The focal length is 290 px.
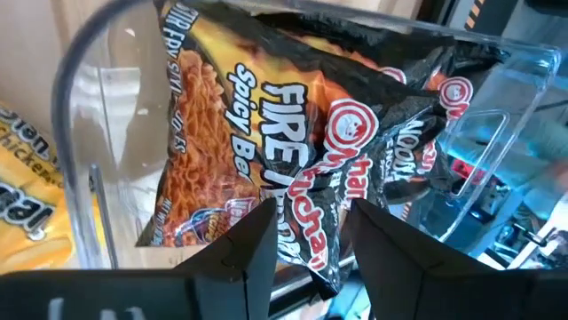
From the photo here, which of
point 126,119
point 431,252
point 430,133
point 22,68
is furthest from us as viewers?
point 430,133

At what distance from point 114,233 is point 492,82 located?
0.927 feet

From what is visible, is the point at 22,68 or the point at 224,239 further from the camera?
the point at 22,68

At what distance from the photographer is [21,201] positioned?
0.393ft

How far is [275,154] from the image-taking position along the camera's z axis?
0.364ft

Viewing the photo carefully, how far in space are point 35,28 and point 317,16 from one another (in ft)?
0.42

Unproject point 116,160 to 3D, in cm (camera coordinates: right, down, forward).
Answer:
(-10.1, 0.0, 16.4)

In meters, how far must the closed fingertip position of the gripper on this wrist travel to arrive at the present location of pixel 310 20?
0.10

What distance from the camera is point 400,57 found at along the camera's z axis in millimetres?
156

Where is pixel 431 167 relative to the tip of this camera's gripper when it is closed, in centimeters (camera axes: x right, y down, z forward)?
(10.1, -1.3, 11.9)

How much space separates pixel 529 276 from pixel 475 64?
0.21 m

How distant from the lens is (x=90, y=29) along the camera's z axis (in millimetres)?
127

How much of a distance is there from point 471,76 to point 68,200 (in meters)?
0.25

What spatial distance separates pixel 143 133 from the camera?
16.5cm

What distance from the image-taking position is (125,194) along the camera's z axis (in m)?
0.18

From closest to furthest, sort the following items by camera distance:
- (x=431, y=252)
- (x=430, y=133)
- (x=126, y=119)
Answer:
(x=431, y=252), (x=126, y=119), (x=430, y=133)

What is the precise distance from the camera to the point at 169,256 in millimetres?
228

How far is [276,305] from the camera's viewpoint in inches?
14.28

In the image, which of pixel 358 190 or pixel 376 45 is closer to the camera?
pixel 376 45

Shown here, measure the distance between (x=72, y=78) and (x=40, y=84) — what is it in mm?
12

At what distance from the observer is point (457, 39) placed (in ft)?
0.57

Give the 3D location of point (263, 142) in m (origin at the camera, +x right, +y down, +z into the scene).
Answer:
(-0.011, -0.007, 0.111)

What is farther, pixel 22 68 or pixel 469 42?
pixel 469 42

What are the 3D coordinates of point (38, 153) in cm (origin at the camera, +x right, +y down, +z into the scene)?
(-11.0, -0.3, 12.3)

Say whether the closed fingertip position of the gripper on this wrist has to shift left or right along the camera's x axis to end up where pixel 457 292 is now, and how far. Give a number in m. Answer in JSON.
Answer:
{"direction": "right", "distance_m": 0.017}

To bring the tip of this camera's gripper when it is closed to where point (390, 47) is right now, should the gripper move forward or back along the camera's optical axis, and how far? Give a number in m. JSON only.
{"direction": "forward", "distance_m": 0.048}
